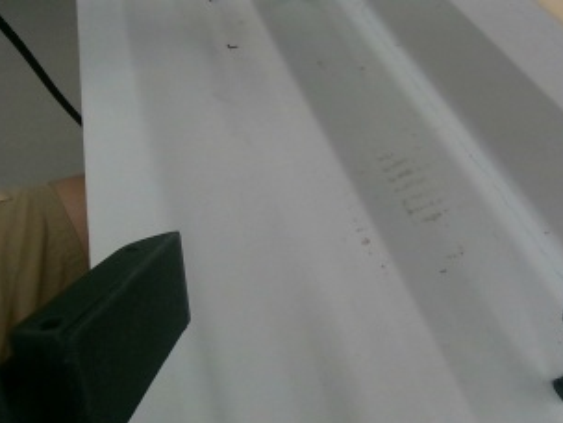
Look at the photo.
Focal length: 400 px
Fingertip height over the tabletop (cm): 14.7
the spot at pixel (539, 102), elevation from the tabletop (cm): 0.0
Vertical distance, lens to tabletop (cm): 24.3
